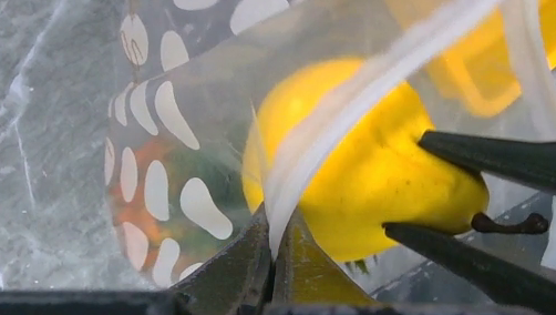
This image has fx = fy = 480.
Point (55, 120) — depth? 33.6 centimetres
Determine whether point (331, 292) is positioned farther from the camera than point (43, 97). (yes/no) no
So how far is point (130, 51) from point (76, 260)? 15.3 centimetres
Calculate the distance from point (76, 253) to point (331, 292). 31.1 centimetres
In this image, which is closer: point (76, 253) or point (514, 189)? point (76, 253)
